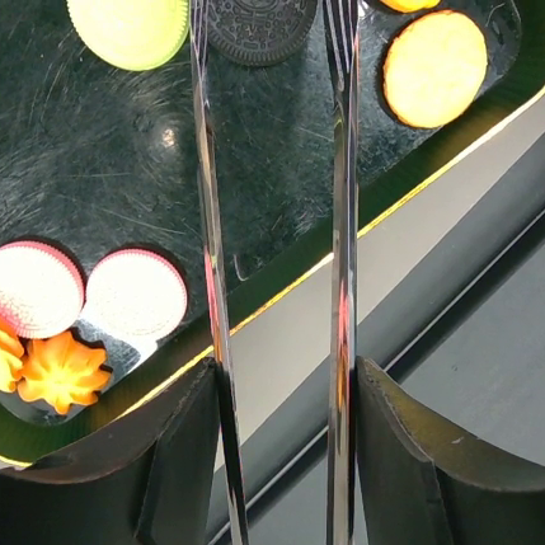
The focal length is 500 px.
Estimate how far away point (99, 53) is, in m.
0.186
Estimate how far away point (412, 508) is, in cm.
7.9
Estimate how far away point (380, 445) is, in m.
0.104
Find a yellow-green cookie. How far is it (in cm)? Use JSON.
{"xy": [131, 26], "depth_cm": 18.3}
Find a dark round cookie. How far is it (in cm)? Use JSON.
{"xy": [261, 28], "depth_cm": 18.4}
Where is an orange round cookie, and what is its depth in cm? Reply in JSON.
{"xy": [435, 70], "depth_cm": 19.7}
